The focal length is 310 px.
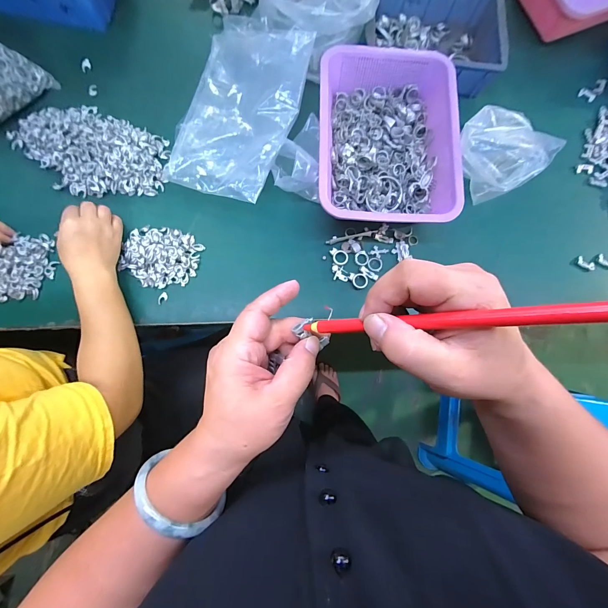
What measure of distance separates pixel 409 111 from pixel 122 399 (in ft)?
2.103

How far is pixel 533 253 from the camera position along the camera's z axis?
21.70 inches

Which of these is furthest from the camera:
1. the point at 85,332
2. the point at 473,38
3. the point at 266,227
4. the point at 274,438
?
the point at 473,38

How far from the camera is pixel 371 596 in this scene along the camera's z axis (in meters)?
0.147

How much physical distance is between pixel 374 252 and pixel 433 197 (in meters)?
0.134

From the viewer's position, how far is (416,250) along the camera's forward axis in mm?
536

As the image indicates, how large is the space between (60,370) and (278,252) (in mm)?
398

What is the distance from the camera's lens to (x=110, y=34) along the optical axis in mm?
571

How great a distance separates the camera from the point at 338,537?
17.4 cm

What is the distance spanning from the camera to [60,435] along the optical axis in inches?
13.23

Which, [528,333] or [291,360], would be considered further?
[528,333]

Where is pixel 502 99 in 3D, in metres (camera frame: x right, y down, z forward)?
(0.394, -0.406, 0.608)

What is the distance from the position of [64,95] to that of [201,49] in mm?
259

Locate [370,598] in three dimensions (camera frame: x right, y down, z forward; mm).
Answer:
(32, 141, 146)

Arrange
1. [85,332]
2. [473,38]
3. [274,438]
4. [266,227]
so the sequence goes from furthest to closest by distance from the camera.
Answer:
[473,38], [266,227], [85,332], [274,438]

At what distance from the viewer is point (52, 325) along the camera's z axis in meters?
0.483

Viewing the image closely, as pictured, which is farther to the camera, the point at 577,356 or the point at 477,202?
the point at 577,356

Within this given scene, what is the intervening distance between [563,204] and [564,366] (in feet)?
3.429

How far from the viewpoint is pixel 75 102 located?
54.3 cm

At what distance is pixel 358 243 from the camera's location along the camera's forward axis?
0.528 meters

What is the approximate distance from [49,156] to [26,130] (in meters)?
0.063

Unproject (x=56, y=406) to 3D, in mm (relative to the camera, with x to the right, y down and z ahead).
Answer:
(-283, 118, 350)

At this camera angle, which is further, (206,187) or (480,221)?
(480,221)
